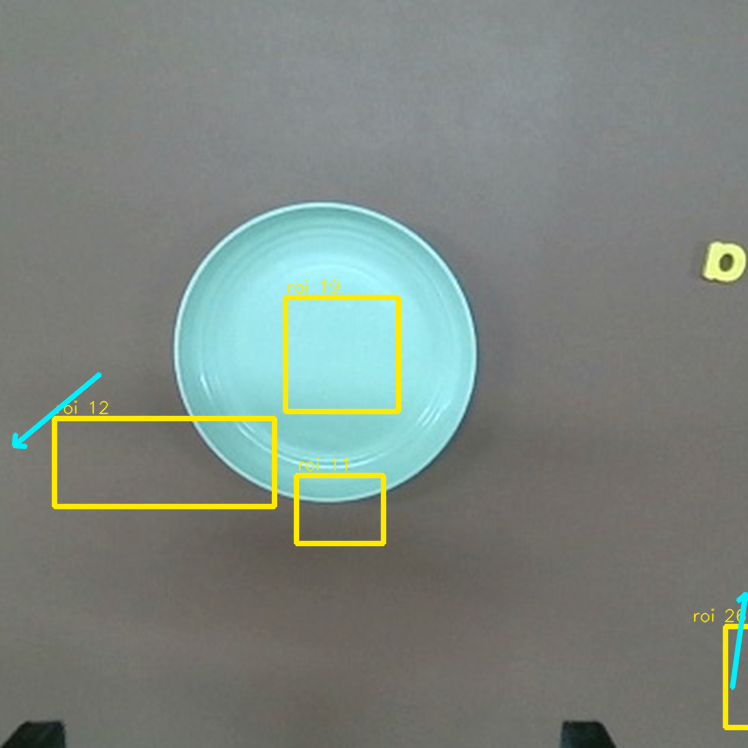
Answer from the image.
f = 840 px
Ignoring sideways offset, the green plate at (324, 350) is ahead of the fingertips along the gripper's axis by 40.7 cm.
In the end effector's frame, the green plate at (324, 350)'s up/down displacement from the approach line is 7.6 cm up.
